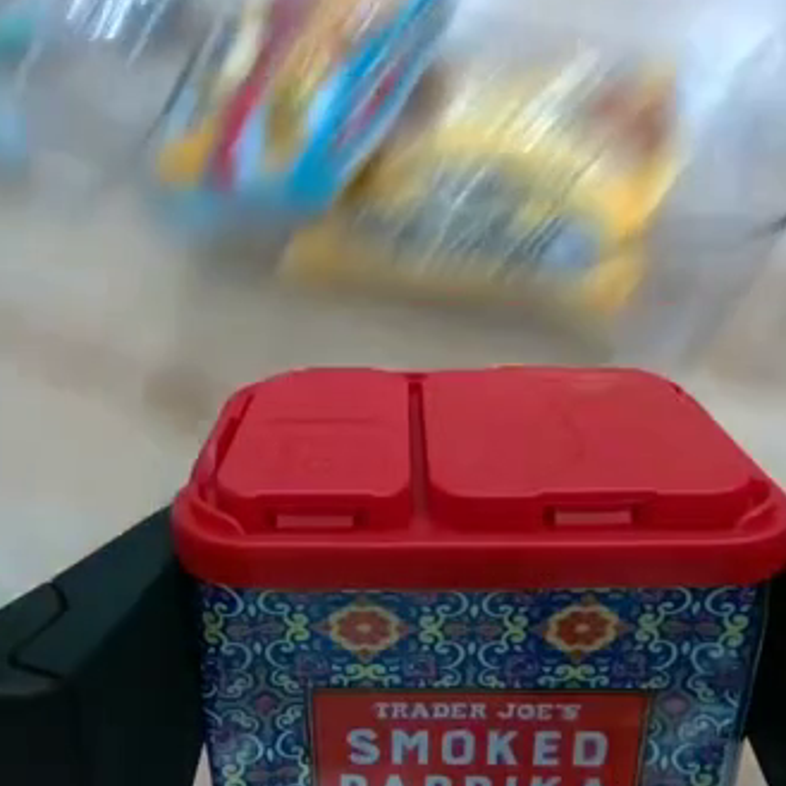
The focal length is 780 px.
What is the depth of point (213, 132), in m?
0.30
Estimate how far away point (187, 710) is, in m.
0.08
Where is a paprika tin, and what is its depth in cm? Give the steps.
Pixel: (479, 588)
Endpoints: (204, 594), (765, 594)
Apparent size = 765 - 204 = 561 px
Physical size ≈ 5.6 cm
Distance from the camera = focal length × physical size / apparent size = 780 × 5.6 / 561 = 7.8 cm
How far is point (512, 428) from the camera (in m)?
0.09
